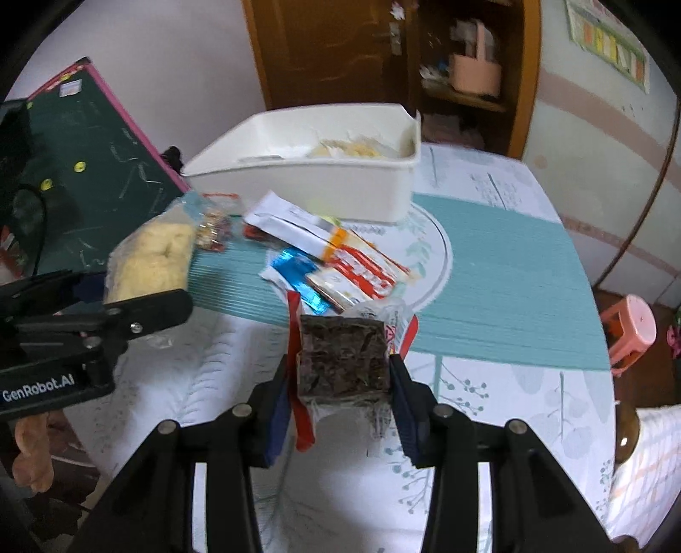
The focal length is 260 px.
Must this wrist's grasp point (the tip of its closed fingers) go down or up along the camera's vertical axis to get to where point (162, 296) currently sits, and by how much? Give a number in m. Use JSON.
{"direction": "up", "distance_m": 0.035}

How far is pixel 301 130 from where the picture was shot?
0.43m

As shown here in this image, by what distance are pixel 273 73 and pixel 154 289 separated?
1.63 metres

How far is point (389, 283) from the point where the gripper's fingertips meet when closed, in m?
0.12

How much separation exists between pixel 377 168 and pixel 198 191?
0.25 metres

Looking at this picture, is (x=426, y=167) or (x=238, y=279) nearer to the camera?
(x=238, y=279)

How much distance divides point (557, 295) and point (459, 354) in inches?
5.89

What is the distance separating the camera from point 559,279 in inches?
8.82

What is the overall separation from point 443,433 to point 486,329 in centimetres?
17.2

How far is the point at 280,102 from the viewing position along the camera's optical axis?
125.0 centimetres

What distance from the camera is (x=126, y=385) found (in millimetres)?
202

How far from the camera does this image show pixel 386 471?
150 millimetres

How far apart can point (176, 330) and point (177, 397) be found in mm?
75

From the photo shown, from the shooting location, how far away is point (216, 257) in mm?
295

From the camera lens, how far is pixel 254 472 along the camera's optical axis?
155mm

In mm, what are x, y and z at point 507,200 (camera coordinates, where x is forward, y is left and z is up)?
(311, -249, 136)

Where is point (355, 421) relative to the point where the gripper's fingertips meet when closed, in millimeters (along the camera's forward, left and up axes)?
(46, -10, -59)

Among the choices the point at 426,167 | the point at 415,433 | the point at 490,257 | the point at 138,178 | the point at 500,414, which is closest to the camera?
the point at 415,433

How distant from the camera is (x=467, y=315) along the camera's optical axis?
0.22 meters

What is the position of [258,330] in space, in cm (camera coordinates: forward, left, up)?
(23.0, 7.5, -3.5)

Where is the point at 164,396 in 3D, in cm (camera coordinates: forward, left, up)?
(19.5, 16.9, -10.0)

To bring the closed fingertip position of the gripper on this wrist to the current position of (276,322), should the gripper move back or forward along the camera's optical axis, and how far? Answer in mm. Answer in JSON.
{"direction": "forward", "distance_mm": 104}

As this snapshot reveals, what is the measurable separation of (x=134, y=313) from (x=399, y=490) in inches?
7.53

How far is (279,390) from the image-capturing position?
0.09 metres

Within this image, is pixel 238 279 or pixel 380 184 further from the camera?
pixel 238 279

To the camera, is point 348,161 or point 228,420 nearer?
point 228,420

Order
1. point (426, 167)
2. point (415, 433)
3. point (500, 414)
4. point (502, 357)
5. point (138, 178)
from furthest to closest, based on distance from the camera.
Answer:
point (138, 178), point (426, 167), point (502, 357), point (500, 414), point (415, 433)
